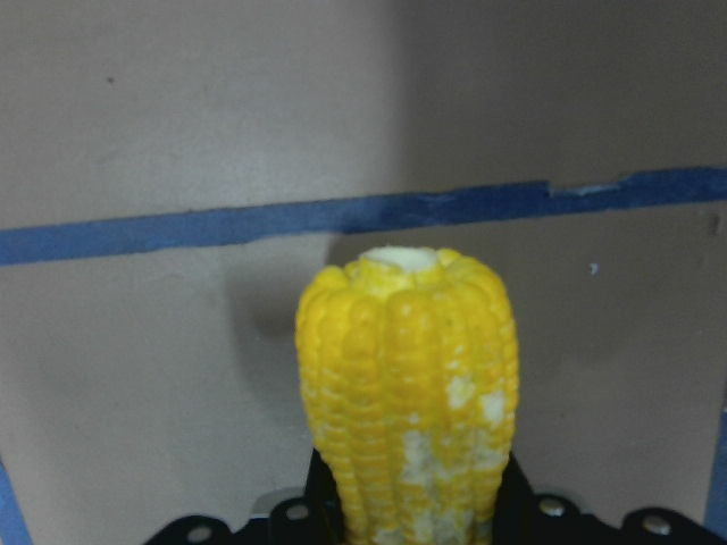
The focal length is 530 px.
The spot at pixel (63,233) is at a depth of 5.6 inches.
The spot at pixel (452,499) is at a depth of 4.7 inches.
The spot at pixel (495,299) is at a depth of 4.5 inches.
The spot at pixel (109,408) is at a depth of 6.4 inches.
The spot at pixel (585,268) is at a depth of 6.0 inches.
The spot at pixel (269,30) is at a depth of 5.1 inches.
